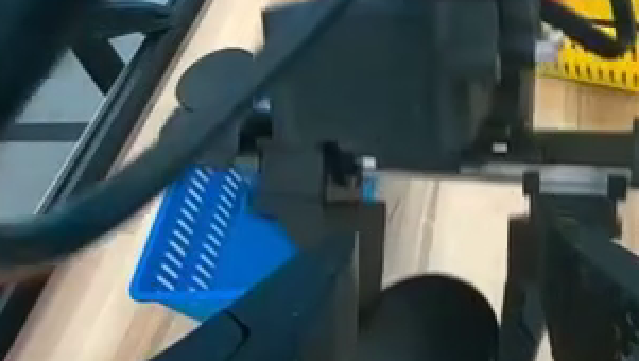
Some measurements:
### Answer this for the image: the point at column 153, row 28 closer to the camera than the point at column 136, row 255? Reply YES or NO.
NO

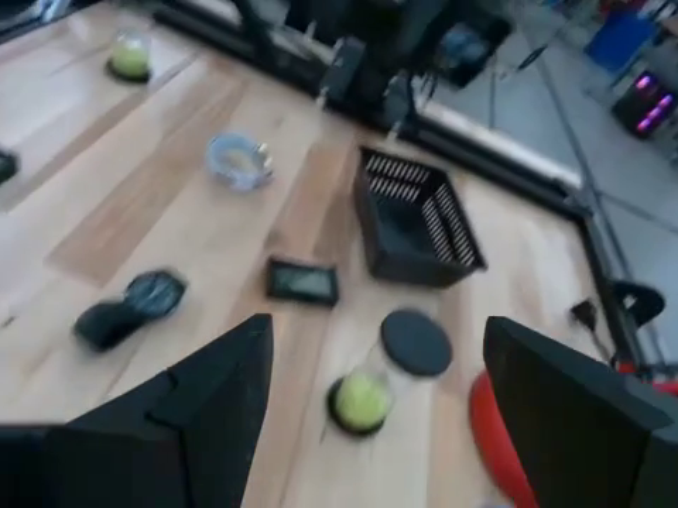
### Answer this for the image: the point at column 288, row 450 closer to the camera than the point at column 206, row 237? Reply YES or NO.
YES

